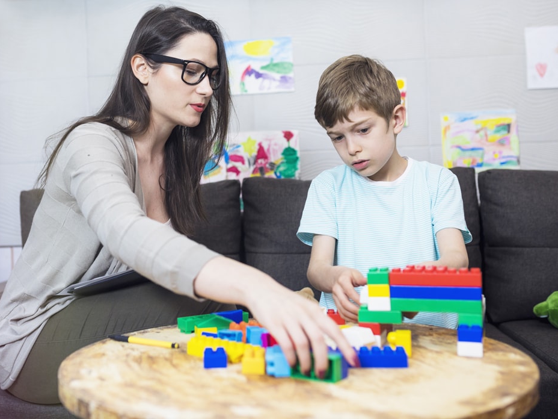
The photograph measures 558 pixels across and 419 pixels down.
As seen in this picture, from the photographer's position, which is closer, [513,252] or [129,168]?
[129,168]

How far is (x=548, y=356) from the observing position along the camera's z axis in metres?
1.58

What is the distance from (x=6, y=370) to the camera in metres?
1.30

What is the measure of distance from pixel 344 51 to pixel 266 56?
35 centimetres

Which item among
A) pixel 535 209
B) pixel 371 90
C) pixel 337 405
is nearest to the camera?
pixel 337 405

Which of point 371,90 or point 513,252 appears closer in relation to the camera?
point 371,90

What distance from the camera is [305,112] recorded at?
2.51 metres

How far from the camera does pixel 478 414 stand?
0.65 meters

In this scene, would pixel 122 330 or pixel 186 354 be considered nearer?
pixel 186 354

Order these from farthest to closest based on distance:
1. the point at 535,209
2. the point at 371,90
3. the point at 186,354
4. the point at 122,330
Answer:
the point at 535,209, the point at 371,90, the point at 122,330, the point at 186,354

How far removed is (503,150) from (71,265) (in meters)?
1.89

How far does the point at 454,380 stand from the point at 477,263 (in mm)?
1381

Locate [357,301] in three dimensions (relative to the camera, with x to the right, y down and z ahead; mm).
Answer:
(147, 173, 1029)

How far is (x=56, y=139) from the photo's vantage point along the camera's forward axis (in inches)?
92.0

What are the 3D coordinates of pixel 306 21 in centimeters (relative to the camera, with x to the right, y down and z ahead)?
(12, -85, 250)

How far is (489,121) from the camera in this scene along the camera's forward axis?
242cm

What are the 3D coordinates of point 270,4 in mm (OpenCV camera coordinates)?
(-40, -937, 2516)

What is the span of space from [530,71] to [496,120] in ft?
0.85

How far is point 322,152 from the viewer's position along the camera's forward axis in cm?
251

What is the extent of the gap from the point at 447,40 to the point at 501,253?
3.28 feet

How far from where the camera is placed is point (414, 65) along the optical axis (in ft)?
8.06

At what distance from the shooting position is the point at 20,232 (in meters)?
2.57

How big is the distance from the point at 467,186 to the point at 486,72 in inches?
26.0
